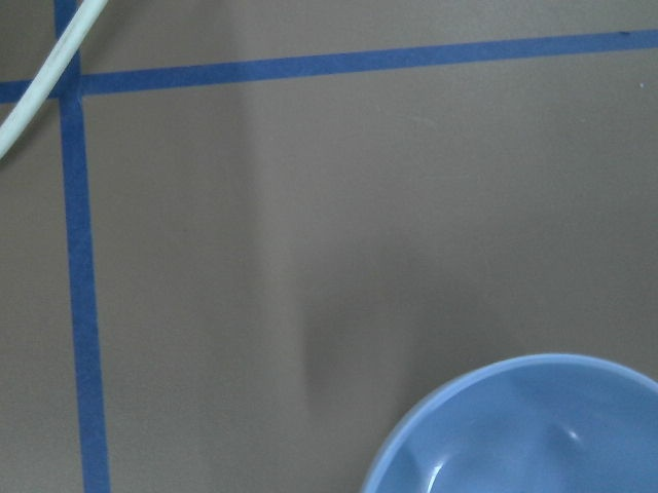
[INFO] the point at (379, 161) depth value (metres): 0.218
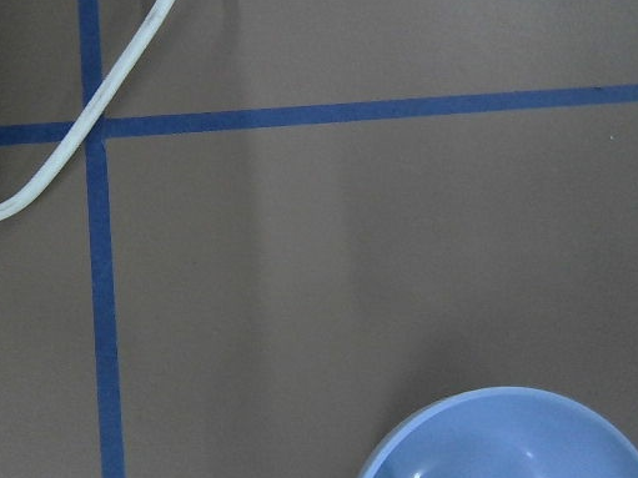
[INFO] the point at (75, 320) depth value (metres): 0.265
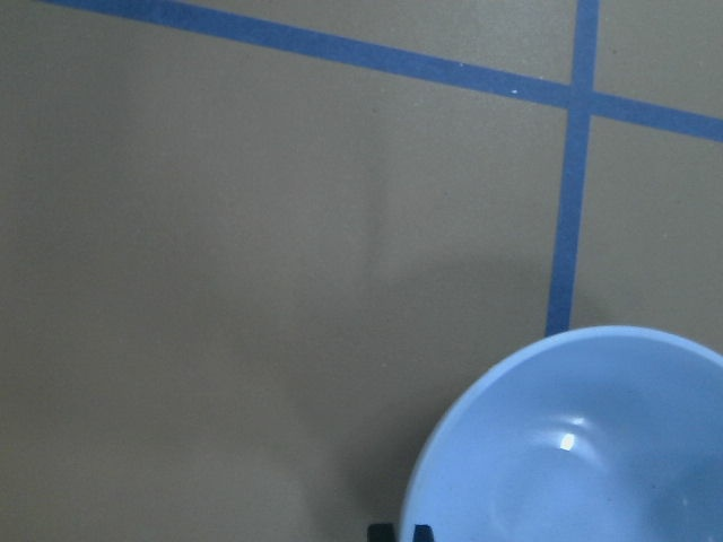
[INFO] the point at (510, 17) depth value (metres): 0.210
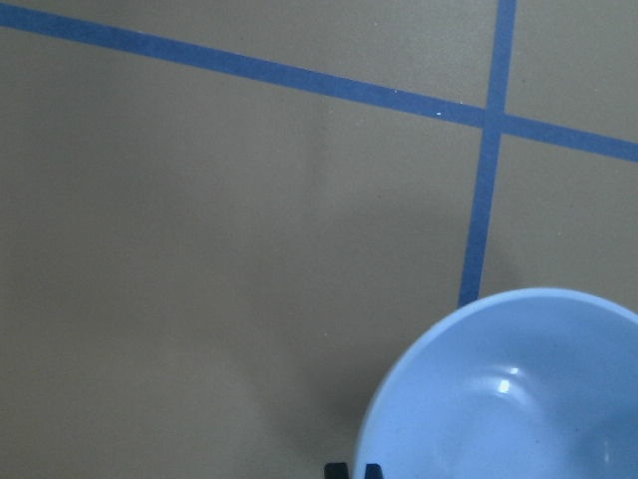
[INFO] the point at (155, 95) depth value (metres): 0.208
